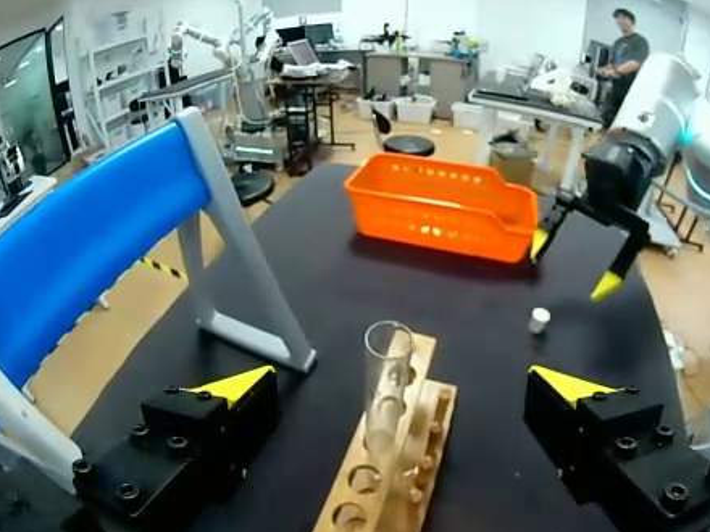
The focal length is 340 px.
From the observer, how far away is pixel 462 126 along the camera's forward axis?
136.30 inches

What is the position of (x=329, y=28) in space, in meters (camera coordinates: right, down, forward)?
(-0.517, -3.732, 4.473)

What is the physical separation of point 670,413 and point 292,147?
2.73 m

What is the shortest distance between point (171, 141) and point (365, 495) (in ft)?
0.90

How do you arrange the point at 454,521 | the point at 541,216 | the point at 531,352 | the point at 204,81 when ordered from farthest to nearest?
the point at 204,81
the point at 541,216
the point at 531,352
the point at 454,521

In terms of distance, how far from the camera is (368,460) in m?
0.21

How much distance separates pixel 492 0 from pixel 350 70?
3.14 m

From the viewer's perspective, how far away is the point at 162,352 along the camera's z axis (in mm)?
381

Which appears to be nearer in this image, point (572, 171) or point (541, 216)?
point (541, 216)

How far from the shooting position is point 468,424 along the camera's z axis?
0.987ft

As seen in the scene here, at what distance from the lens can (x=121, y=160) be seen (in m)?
0.18

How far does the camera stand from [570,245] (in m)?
0.51

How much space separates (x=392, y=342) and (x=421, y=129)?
142.58 inches

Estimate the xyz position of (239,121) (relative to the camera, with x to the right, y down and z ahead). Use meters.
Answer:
(-1.036, -1.228, 2.680)

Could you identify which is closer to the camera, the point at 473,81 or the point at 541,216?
the point at 541,216

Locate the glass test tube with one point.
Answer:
[386,384]

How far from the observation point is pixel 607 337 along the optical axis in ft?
1.17

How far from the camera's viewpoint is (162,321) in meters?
0.42
